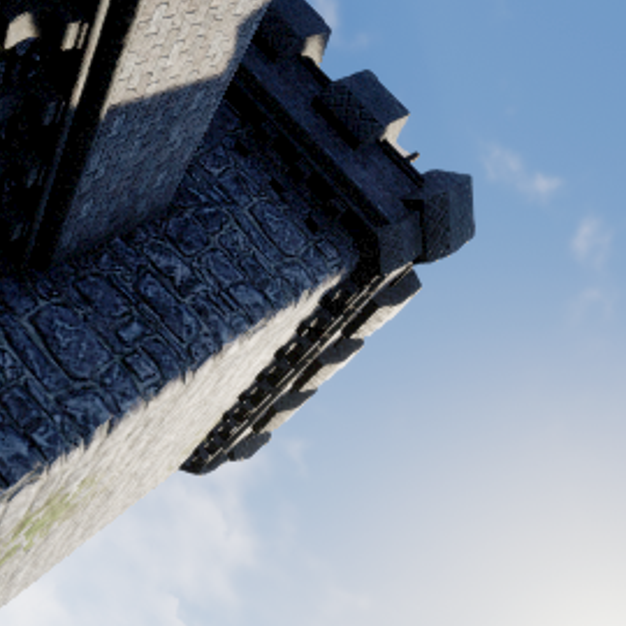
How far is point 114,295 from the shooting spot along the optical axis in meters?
11.2

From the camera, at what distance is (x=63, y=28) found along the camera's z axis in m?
7.68

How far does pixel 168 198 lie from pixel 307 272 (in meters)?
2.90

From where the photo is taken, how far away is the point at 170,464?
18535mm

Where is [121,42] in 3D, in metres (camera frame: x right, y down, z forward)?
(-2.06, -2.78, 8.22)

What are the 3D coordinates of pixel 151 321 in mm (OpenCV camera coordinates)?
(-2499, 182, 11307)

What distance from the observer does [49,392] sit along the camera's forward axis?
973 cm

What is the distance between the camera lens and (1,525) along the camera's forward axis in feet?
31.6

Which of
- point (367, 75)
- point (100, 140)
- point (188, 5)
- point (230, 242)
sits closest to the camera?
point (188, 5)

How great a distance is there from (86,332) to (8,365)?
1286mm

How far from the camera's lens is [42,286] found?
35.1 ft

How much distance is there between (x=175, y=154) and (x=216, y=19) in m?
2.39

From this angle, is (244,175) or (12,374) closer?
(12,374)

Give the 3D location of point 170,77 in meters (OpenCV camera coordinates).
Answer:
(-1.80, -2.82, 9.57)

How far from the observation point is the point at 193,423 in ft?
51.2

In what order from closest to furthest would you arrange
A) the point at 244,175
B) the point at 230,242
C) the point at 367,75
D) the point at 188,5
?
the point at 188,5
the point at 230,242
the point at 244,175
the point at 367,75

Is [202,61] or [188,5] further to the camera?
[202,61]

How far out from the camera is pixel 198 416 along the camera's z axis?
15.3 metres

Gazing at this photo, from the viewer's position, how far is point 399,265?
15190 millimetres

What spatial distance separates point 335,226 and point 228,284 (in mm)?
3205

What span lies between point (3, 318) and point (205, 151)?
219 inches

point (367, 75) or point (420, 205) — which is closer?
point (420, 205)

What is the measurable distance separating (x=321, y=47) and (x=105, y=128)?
30.2 feet
